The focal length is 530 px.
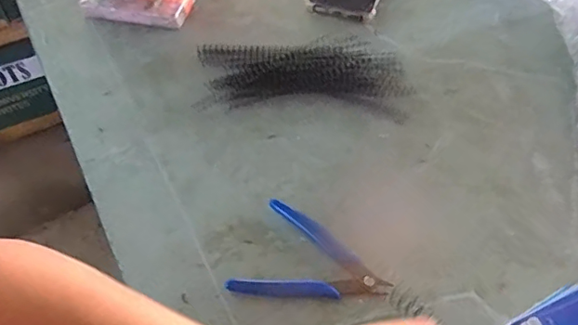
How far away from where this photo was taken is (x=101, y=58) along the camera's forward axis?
0.598 m

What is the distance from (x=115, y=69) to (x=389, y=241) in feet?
1.142

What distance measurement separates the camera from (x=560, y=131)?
0.524 meters

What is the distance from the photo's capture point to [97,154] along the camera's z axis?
1.692 ft

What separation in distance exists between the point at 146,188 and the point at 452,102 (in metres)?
0.315

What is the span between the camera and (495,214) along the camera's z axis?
47.9 centimetres

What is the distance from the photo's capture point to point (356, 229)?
468mm

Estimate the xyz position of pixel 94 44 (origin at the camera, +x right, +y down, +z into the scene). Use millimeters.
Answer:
(-223, -136, 614)

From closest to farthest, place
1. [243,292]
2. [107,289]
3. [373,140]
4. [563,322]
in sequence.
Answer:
[107,289] → [563,322] → [243,292] → [373,140]

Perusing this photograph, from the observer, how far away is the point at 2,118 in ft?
4.905

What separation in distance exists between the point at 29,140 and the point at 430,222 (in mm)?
1463

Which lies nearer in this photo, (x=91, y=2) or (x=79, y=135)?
(x=79, y=135)

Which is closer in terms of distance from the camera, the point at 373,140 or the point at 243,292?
the point at 243,292

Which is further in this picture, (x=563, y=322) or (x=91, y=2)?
(x=91, y=2)

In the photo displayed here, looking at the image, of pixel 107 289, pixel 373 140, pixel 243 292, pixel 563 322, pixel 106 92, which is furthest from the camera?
pixel 106 92

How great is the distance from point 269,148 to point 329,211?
8.9 centimetres

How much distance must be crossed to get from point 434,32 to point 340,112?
16.6 cm

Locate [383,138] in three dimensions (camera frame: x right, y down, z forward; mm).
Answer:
(92, -23, 519)

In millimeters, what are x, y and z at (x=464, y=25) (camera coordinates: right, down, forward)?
(202, -158, 617)

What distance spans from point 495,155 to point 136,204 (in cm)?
34.2

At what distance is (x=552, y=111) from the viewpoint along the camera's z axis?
0.540 m

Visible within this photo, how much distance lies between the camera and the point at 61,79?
1.939 feet

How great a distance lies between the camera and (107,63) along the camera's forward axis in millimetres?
590
